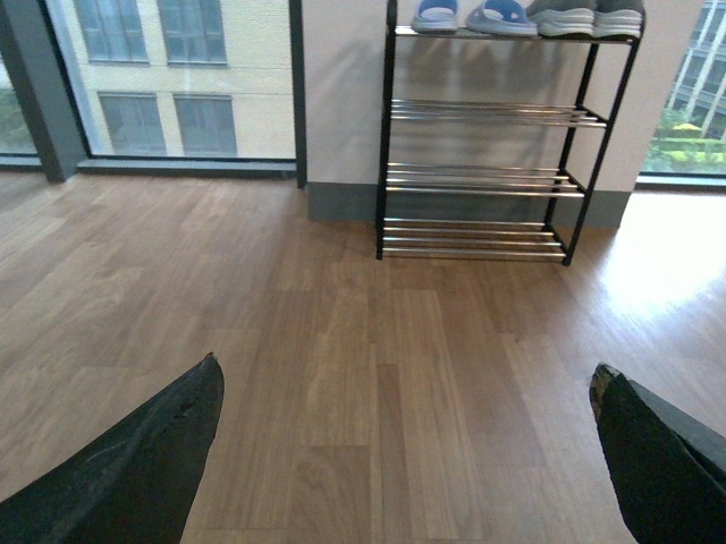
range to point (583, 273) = 43.3 in
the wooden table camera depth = not in view
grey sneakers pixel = (584, 17)
